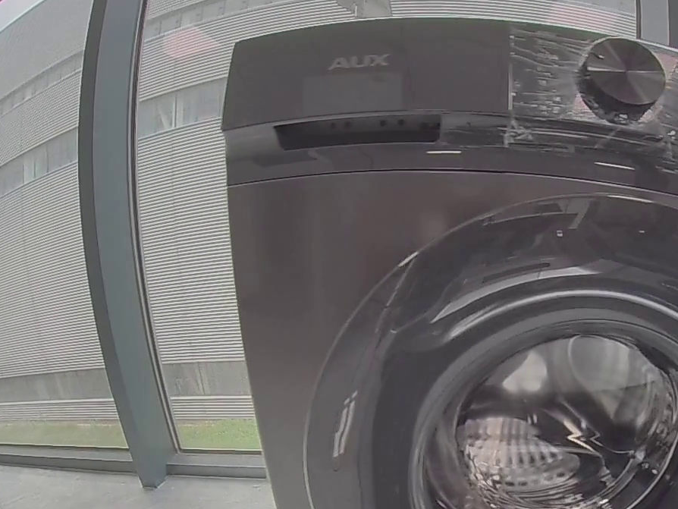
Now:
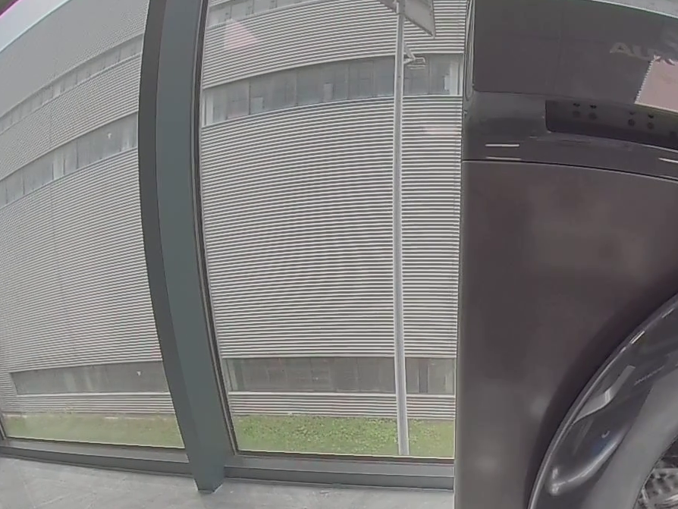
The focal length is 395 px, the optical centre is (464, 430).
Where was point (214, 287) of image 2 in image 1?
[151, 292]
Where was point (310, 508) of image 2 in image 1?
[242, 501]
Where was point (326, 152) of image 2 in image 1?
hidden
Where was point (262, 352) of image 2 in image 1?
[197, 353]
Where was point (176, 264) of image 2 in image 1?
[114, 272]
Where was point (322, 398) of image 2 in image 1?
hidden
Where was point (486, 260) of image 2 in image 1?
[252, 269]
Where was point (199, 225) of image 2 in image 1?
[137, 235]
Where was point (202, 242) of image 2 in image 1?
[142, 248]
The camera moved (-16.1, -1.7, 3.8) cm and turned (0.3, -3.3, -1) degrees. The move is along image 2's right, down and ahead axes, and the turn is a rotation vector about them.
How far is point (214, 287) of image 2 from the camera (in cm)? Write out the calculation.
In image 1: (151, 292)
Lens distortion: too large to triangulate
Estimated depth ≈ 96.5 cm
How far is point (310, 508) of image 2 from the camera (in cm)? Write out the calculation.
In image 1: (242, 501)
Lens distortion: too large to triangulate
Estimated depth ≈ 104.2 cm
